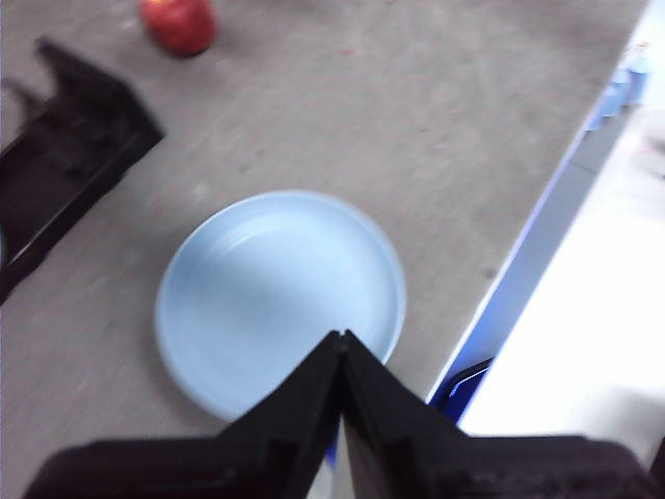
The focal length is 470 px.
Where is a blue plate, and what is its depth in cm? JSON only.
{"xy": [287, 267], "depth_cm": 41.5}
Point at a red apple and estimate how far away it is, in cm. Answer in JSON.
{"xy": [181, 25], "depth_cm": 50.2}
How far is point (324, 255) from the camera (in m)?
0.416
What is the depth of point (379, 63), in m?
0.512
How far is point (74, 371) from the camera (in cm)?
39.4
